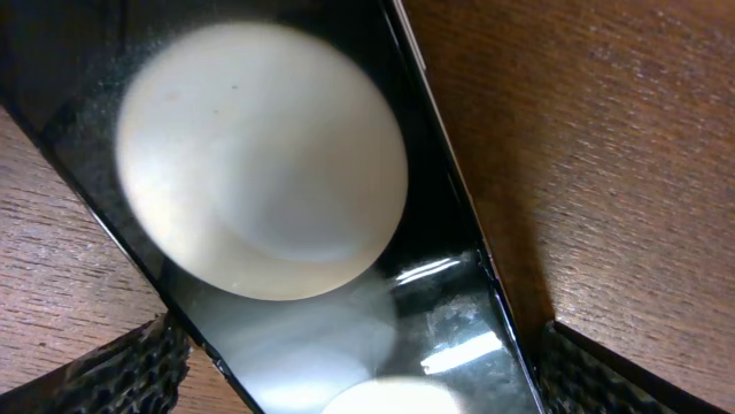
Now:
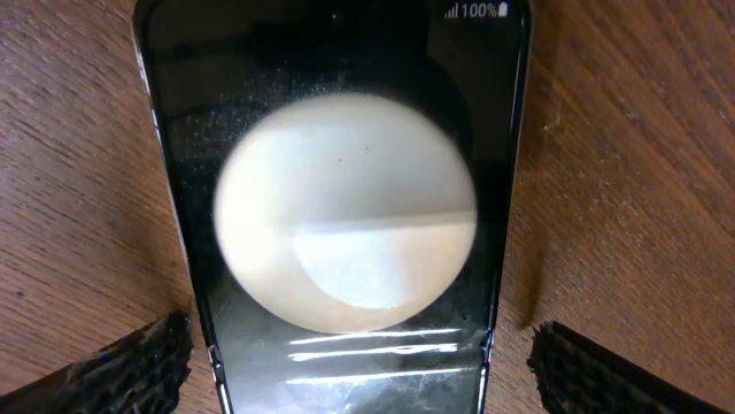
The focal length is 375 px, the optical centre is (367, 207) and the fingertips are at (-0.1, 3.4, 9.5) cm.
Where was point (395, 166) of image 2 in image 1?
[275, 93]
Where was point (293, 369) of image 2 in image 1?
[289, 346]
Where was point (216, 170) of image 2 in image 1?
[112, 170]
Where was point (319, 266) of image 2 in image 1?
[255, 229]
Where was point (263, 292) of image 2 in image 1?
[216, 275]
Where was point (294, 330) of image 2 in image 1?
[268, 306]
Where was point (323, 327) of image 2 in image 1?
[294, 293]
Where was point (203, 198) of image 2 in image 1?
[116, 202]
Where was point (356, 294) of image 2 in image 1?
[310, 248]
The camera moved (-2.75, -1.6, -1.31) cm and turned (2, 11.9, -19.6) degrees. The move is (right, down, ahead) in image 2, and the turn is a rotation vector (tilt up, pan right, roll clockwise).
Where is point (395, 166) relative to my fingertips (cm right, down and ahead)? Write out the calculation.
Same point in image 1: (275, 93)
Lens distortion: small
Corrected for the turn = (275, 93) rotated by (-2, -11.9, 19.6) degrees = (235, 61)
Shift in x = 235 − 395 = -160 px
Pixels from centre = 235 − 367 = -132 px
Depth = (focal length × move right − pixels from centre × move ahead) / shift = (375 × (-2.75) − (-132) × (-1.31)) / (-160) = (-1031.25 − 172.92) / (-160) = -1204.17 / (-160) = 7.5 cm
Right of the camera = (x − centre x) × depth / focal length = (395 − 367) × 7.5 / 375 = 0.6 cm
Down from the camera = (y − centre y) × depth / focal length = (166 − 207) × 7.5 / 375 = -0.8 cm
Offset = (right, down, depth) − fingertips = (0.6, -0.8, 7.5) − (-0.1, 3.4, 9.5) = (0.7, -4.2, -2.0) cm
If I closed now, would that point be between the fingertips? no
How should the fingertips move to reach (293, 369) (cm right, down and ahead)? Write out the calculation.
Same point in image 1: (289, 346)
Lens distortion: small
Corrected for the turn = (289, 346) rotated by (-2, -11.9, 19.6) degrees = (152, 321)
Shift in x = 152 − 293 = -141 px
Pixels from centre = 152 − 367 = -215 px
Depth = (focal length × move right − pixels from centre × move ahead) / shift = (375 × (-2.75) − (-215) × (-1.31)) / (-141) = (-1031.25 − 281.65) / (-141) = -1312.9 / (-141) = 9.3 cm
Right of the camera = (x − centre x) × depth / focal length = (293 − 367) × 9.3 / 375 = -1.8 cm
Down from the camera = (y − centre y) × depth / focal length = (369 − 207) × 9.3 / 375 = 4.0 cm
Offset = (right, down, depth) − fingertips = (-1.8, 4.0, 9.3) − (-0.1, 3.4, 9.5) = (-1.7, 0.6, -0.2) cm
If I closed now, would that point be between the fingertips? yes
